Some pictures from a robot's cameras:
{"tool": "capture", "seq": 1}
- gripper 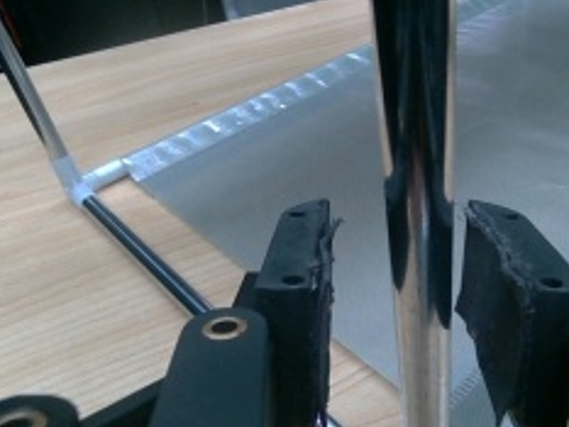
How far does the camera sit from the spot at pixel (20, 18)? 1717 mm
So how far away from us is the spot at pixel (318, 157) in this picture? 320 mm
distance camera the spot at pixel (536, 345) 72 mm
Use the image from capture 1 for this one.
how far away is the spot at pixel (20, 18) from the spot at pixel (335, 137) 1703 mm
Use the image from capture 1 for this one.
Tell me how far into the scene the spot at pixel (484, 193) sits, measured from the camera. 264 mm
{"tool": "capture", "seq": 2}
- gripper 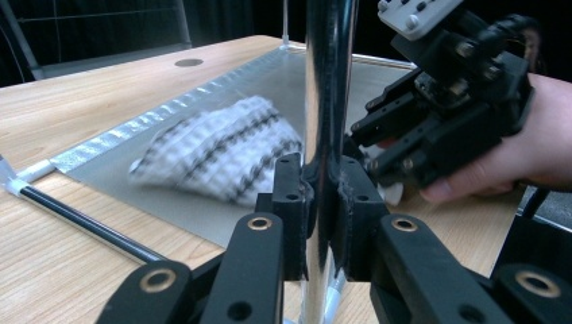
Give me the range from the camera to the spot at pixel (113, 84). 443 mm
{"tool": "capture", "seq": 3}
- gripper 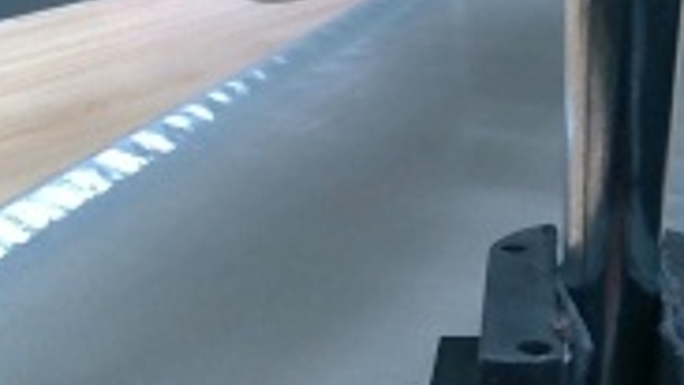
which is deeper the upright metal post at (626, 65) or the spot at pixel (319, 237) the spot at pixel (319, 237)
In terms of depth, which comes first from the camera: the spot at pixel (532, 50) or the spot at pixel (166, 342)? the spot at pixel (166, 342)
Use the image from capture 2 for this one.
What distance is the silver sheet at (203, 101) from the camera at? 383 mm
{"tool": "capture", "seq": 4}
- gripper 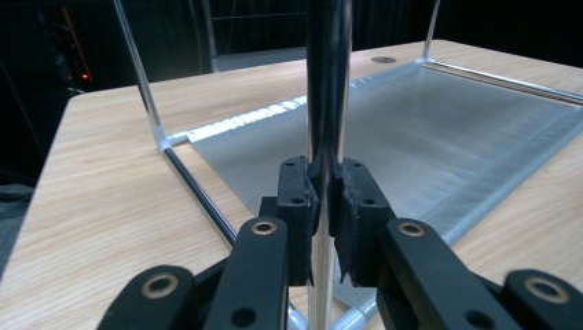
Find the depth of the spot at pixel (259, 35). 1851 mm
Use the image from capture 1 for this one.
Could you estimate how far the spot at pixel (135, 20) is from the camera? 1601 mm
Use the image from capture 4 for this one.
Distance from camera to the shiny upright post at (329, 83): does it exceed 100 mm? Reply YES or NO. NO
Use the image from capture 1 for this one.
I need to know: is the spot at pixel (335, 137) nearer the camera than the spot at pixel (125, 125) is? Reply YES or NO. YES
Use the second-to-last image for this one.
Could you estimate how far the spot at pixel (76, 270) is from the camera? 315 mm
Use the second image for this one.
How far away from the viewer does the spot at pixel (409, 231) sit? 69 mm
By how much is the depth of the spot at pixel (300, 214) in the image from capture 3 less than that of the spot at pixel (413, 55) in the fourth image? 294 mm
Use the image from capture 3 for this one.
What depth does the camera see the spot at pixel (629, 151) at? 78 mm
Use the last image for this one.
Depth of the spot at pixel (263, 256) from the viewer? 61 mm
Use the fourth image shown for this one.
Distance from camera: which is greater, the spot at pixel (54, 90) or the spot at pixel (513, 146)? the spot at pixel (54, 90)
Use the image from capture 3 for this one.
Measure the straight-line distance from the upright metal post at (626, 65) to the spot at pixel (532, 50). 394 mm
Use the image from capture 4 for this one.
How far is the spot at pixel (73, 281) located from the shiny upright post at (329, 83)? 209 mm
